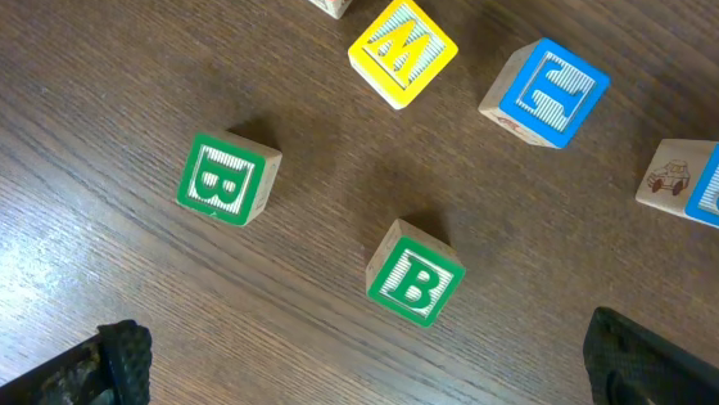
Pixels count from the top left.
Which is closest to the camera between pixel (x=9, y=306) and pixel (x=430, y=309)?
I'd say pixel (x=430, y=309).
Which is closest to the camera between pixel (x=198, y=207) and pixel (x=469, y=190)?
I'd say pixel (x=198, y=207).
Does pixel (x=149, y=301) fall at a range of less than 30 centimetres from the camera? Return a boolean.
true
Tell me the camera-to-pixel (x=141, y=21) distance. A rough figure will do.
Roughly 18 centimetres.
